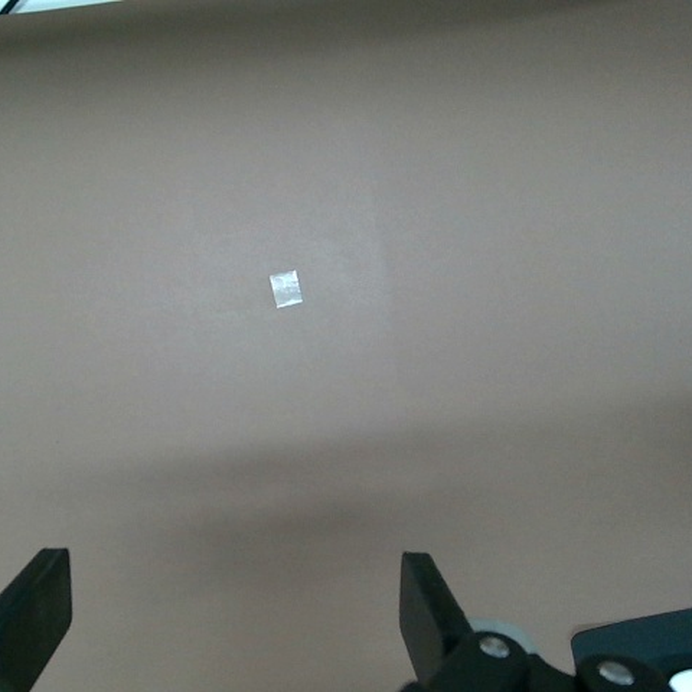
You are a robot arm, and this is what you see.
Before approaching the small pale scrap, the arm must first move 2 centimetres to the right and 9 centimetres up.
The forward distance from the fingertips along the approach axis to the small pale scrap is 35 centimetres.
